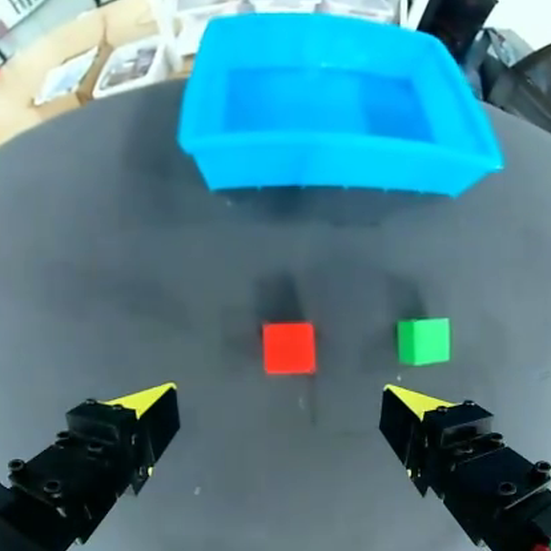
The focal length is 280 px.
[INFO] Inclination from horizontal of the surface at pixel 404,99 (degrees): 3
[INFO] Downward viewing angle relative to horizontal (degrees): 80
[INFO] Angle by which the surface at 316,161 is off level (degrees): 87
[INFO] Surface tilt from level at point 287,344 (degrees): 1
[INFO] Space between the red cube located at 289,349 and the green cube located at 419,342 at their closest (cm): 7
